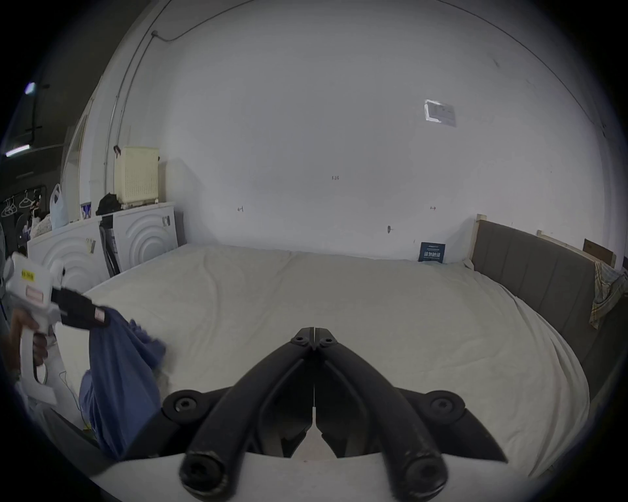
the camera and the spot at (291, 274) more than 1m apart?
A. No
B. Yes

A. No

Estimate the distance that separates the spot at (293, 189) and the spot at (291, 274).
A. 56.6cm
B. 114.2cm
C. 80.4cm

A. 56.6cm

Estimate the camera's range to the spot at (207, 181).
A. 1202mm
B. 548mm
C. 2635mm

A. 1202mm

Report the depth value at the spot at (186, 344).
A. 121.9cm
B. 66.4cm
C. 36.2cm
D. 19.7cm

C. 36.2cm

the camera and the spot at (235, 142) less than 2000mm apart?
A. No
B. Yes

B. Yes

